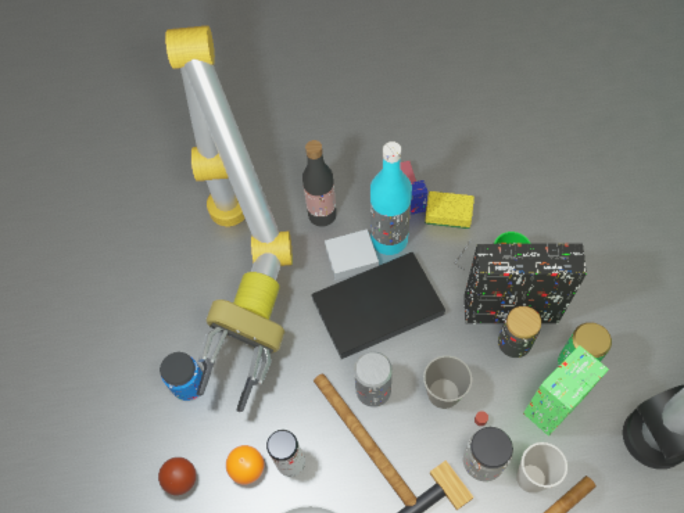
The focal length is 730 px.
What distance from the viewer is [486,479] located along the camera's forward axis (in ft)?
4.05

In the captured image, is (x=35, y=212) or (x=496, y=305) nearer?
(x=496, y=305)

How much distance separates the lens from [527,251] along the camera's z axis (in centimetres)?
123.7

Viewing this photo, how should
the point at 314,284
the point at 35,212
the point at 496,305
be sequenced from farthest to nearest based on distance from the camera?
the point at 35,212
the point at 314,284
the point at 496,305

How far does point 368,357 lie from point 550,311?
1.176 ft

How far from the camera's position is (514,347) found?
1.32 metres

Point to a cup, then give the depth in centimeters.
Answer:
(541, 467), 125.5 centimeters

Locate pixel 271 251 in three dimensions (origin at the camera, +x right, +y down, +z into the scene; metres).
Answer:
(-0.132, -0.009, 1.358)

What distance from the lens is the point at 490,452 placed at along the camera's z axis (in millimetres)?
1177

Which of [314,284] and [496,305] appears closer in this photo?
[496,305]

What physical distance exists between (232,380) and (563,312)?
634mm

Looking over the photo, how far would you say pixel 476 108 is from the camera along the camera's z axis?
1.65 m

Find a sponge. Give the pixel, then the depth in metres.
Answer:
(450, 210), 1.488 metres

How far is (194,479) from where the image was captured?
124.7cm

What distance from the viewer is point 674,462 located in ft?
4.03

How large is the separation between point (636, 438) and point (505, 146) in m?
0.67

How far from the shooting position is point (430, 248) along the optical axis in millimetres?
1488

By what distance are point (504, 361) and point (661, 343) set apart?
29.5cm

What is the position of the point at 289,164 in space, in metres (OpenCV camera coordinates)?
(-0.115, -0.201, 1.605)

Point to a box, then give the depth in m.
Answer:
[351,254], 1.457 m
